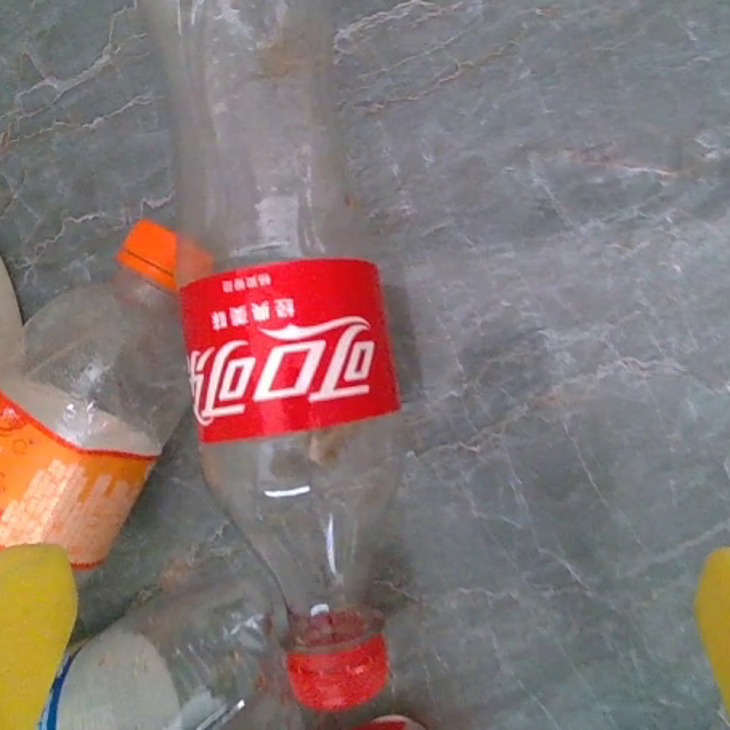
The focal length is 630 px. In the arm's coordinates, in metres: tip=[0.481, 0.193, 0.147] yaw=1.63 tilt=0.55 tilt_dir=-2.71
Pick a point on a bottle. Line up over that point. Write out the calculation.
Bottle: at (297, 405)
Spot straight below the gripper: (464, 460)
Offset right in the image ≈ -0.038 m
Offset up in the image ≈ 0.022 m
Image right, in the arm's axes = (cos(yaw), sin(yaw)) = (cos(1.63), sin(1.63)) = (-0.059, 0.998)
Image up, in the arm's axes = (-sin(yaw), cos(yaw)) = (-0.998, -0.059)
Move = offset right × image right + offset up × image up = -0.038 × (-0.059, 0.998) + 0.022 × (-0.998, -0.059) = (-0.020, -0.039) m
Target = tip + move = (0.481, 0.193) + (-0.020, -0.039) = (0.461, 0.154) m
Length of the move = √((-0.020)² + (-0.039)²) = 0.044 m
Already lined up (within 0.02 m)? 0.044 ≥ 0.02, so no
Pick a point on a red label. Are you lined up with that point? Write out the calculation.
Red label: at (286, 337)
Spot straight below the gripper: (464, 460)
Offset right in the image ≈ -0.041 m
Offset up in the image ≈ 0.039 m
Image right, in the arm's axes = (cos(yaw), sin(yaw)) = (cos(1.63), sin(1.63)) = (-0.059, 0.998)
Image up, in the arm's axes = (-sin(yaw), cos(yaw)) = (-0.998, -0.059)
Move = offset right × image right + offset up × image up = -0.041 × (-0.059, 0.998) + 0.039 × (-0.998, -0.059) = (-0.037, -0.043) m
Target = tip + move = (0.481, 0.193) + (-0.037, -0.043) = (0.444, 0.150) m
Length of the move = √((-0.037)² + (-0.043)²) = 0.057 m
Lined up (within 0.02 m)? 0.057 ≥ 0.02, so no
